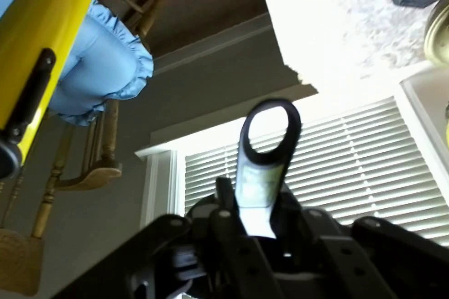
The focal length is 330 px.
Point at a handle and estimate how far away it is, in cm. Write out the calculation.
Pixel: (260, 182)
Edges: (237, 159), (286, 172)
Span in pixels = √((286 − 237)² + (172 − 159)²) = 51 px
Physical span ≈ 2.0 cm
Depth = focal length × physical span / span in pixels = 330 × 2.0 / 51 = 12.9 cm
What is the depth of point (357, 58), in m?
0.709
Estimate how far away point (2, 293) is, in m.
1.047
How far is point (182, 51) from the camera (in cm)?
131.5
